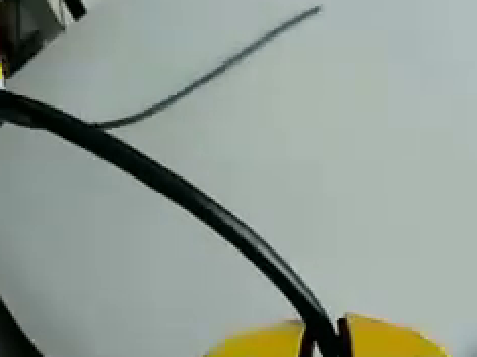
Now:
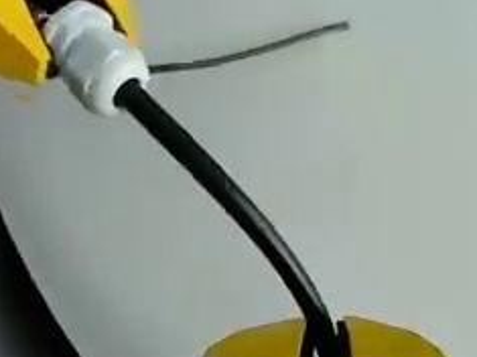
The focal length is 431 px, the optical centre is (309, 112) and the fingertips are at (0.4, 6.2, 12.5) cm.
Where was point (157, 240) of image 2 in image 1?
[139, 272]
